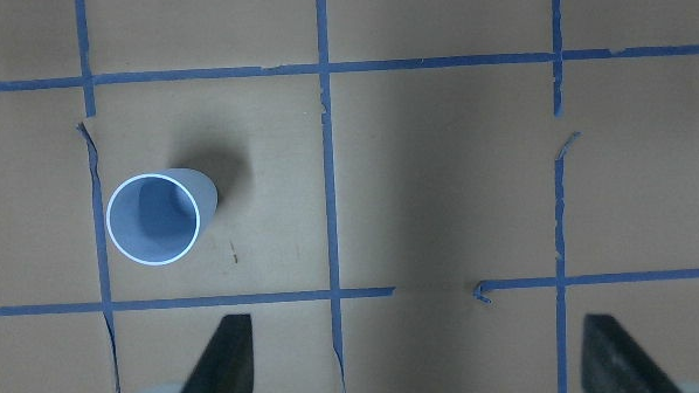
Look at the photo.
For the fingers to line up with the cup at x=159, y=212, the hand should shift 22.6 centimetres to the left.
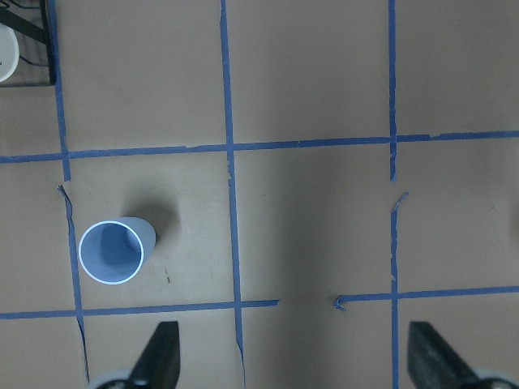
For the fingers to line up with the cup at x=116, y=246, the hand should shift 22.4 centimetres to the left.
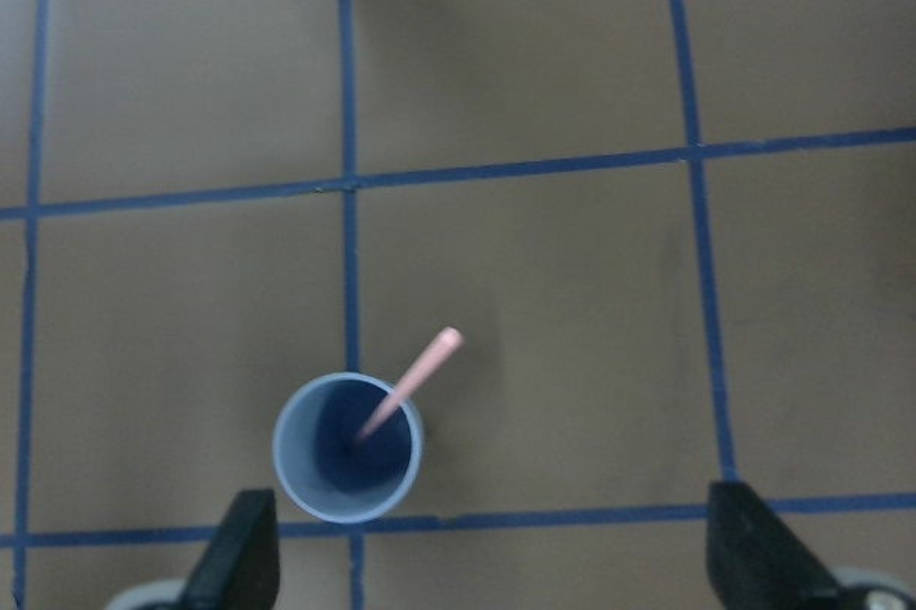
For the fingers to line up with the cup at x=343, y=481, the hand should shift 7.2 centimetres to the left.
